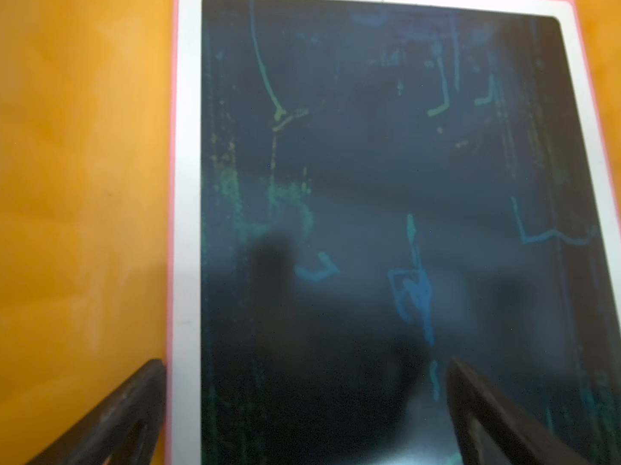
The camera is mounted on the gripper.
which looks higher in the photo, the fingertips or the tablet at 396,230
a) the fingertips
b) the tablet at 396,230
b
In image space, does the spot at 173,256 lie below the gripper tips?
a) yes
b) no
b
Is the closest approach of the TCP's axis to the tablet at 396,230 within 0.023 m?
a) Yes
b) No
b
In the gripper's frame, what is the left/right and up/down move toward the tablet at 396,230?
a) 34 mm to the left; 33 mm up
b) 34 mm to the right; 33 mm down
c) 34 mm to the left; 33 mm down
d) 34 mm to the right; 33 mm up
d
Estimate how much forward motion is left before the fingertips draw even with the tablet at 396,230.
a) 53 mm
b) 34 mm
b
